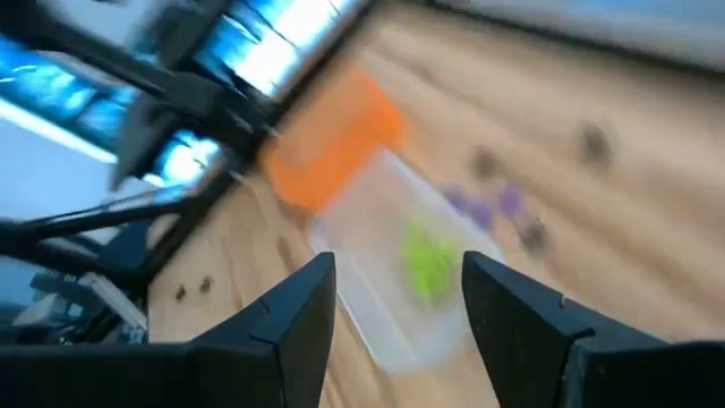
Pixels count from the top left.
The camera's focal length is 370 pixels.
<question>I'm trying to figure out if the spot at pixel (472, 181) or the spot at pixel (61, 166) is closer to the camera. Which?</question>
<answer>The spot at pixel (472, 181)</answer>
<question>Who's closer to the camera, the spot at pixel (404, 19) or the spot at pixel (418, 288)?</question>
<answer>The spot at pixel (418, 288)</answer>
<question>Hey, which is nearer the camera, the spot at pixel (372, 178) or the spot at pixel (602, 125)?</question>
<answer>The spot at pixel (602, 125)</answer>
